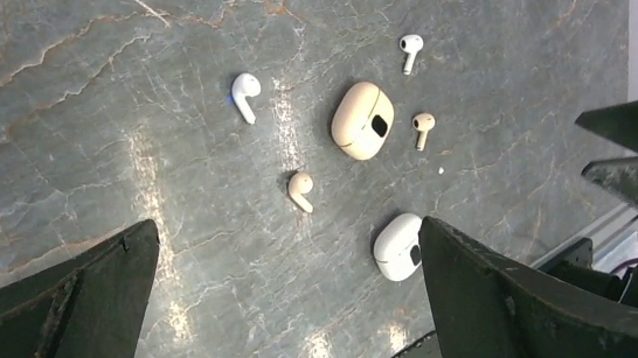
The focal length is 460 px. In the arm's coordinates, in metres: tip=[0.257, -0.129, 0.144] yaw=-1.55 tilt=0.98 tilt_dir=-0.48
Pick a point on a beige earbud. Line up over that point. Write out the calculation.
Beige earbud: at (300, 183)
Going straight down, the gripper lands at: (151, 188)
Offset right in the image ≈ 0.098 m
Offset up in the image ≈ -0.004 m
Image right, in the arm's axes = (cos(yaw), sin(yaw)) = (cos(-1.55), sin(-1.55)) = (0.021, -1.000)
Image up, in the arm's axes = (-sin(yaw), cos(yaw)) = (1.000, 0.021)
Move = offset right × image right + offset up × image up = 0.098 × (0.021, -1.000) + (-0.004) × (1.000, 0.021) = (-0.002, -0.098) m
New position = tip + move = (0.257, -0.129) + (-0.002, -0.098) = (0.255, -0.227) m
Length of the move = √((-0.002)² + (-0.098)²) = 0.098 m
Lined up already (within 0.02 m)? 0.098 ≥ 0.02, so no
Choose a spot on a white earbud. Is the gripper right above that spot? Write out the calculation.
White earbud: at (245, 86)
Going straight down, the gripper lands at: (151, 188)
Offset right in the image ≈ 0.056 m
Offset up in the image ≈ 0.059 m
Image right, in the arm's axes = (cos(yaw), sin(yaw)) = (cos(-1.55), sin(-1.55)) = (0.021, -1.000)
Image up, in the arm's axes = (-sin(yaw), cos(yaw)) = (1.000, 0.021)
Move = offset right × image right + offset up × image up = 0.056 × (0.021, -1.000) + 0.059 × (1.000, 0.021) = (0.060, -0.055) m
New position = tip + move = (0.257, -0.129) + (0.060, -0.055) = (0.317, -0.184) m
Length of the move = √(0.060² + (-0.055)²) = 0.081 m
Lined up (within 0.02 m)? 0.081 ≥ 0.02, so no
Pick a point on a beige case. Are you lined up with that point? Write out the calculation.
Beige case: at (362, 119)
Going straight down, the gripper lands at: (151, 188)
Offset right in the image ≈ 0.143 m
Offset up in the image ≈ 0.040 m
Image right, in the arm's axes = (cos(yaw), sin(yaw)) = (cos(-1.55), sin(-1.55)) = (0.021, -1.000)
Image up, in the arm's axes = (-sin(yaw), cos(yaw)) = (1.000, 0.021)
Move = offset right × image right + offset up × image up = 0.143 × (0.021, -1.000) + 0.040 × (1.000, 0.021) = (0.043, -0.142) m
New position = tip + move = (0.257, -0.129) + (0.043, -0.142) = (0.300, -0.271) m
Length of the move = √(0.043² + (-0.142)²) = 0.148 m
Lined up (within 0.02 m)? 0.148 ≥ 0.02, so no
